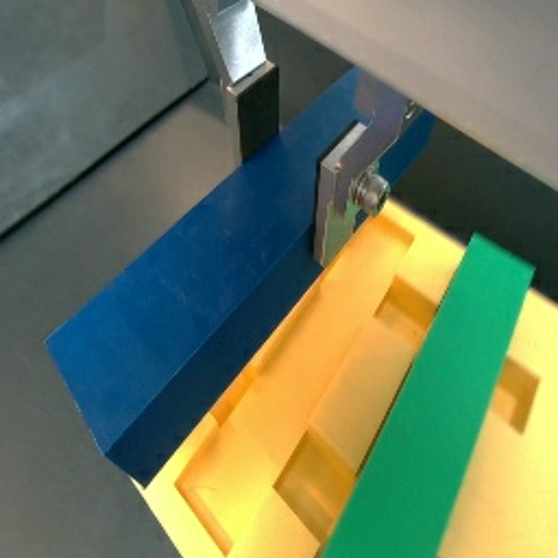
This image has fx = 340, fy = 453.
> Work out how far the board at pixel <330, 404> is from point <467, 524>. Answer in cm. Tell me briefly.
Straight line: 7.9 cm.
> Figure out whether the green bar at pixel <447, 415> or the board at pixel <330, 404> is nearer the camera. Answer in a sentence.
The green bar is closest.
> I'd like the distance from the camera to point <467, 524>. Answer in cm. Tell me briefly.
Roughly 16.7 cm from the viewpoint.
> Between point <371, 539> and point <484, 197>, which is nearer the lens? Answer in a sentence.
It looks like point <371, 539> is nearer.
